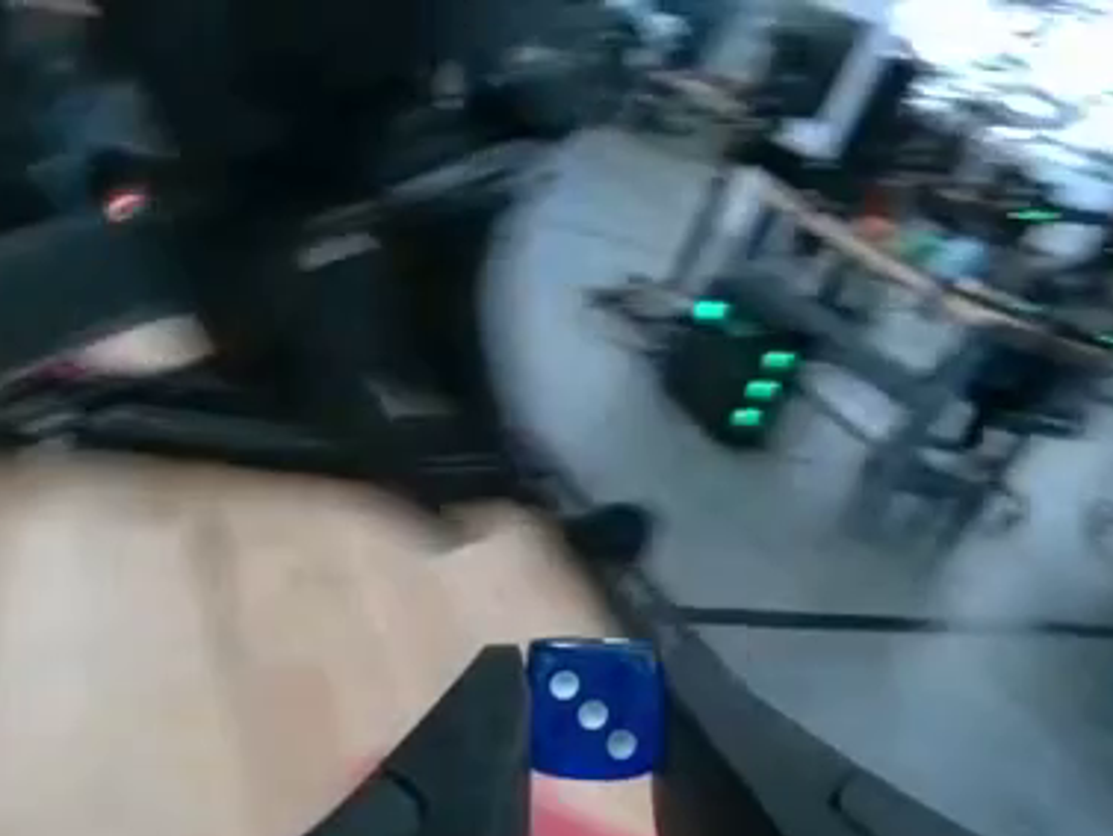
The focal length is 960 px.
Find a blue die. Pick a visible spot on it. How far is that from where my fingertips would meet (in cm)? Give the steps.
Where the fingertips would meet: at (600, 697), depth ≈ 10.9 cm
Blue die: at (600, 698), depth ≈ 9.8 cm
Forward = object depth - fingertip depth = 9.8 - 10.9 = -1.1 cm
Right of the fingertips ≈ -0.1 cm
Down from the fingertips ≈ -0.2 cm
Straight-line distance = √(forward² + right² + down²) = √((-1.1)² + (-0.1)² + (-0.2)²) = 1.1 cm
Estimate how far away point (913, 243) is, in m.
3.564
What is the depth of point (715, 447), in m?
3.401
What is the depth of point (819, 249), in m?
3.707
